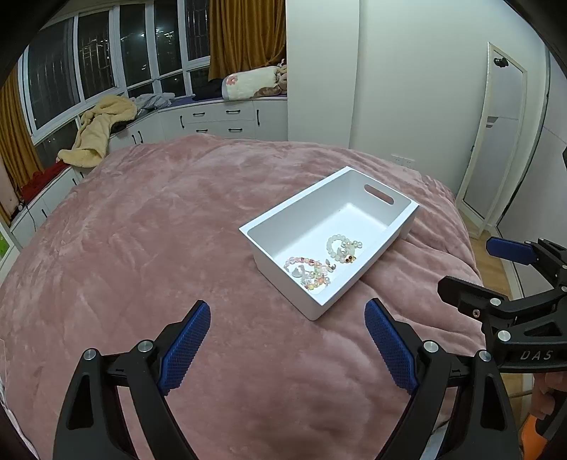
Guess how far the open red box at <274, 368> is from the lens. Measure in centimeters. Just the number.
can't see any open red box
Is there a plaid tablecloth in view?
no
Where in the image do you see a pink blanket, and how far from the camera (in centimeters)?
<160, 230>, 46.4 centimetres
